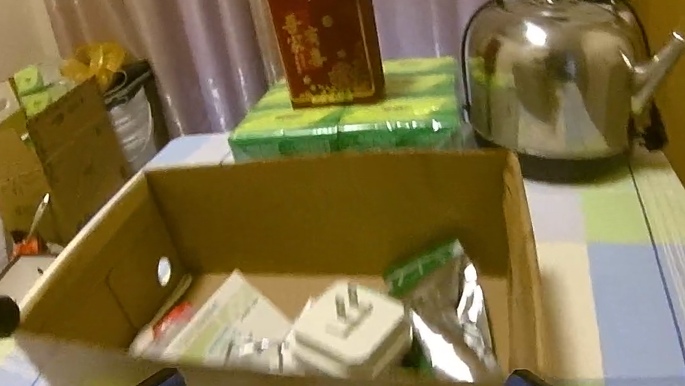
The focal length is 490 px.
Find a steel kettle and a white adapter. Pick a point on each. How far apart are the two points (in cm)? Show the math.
Steel kettle: at (557, 72), depth ≈ 47.9 cm
White adapter: at (351, 333), depth ≈ 28.8 cm
Gap in the image plane ≈ 34.2 cm
Depth gap = 47.9 − 28.8 = 19.1 cm
Distance = √(gap in the image plane² + depth gap²) = √(34.2² + 19.1²) = 39.2 cm
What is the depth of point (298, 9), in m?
0.485
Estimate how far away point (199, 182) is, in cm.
42.1
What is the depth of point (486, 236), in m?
0.393
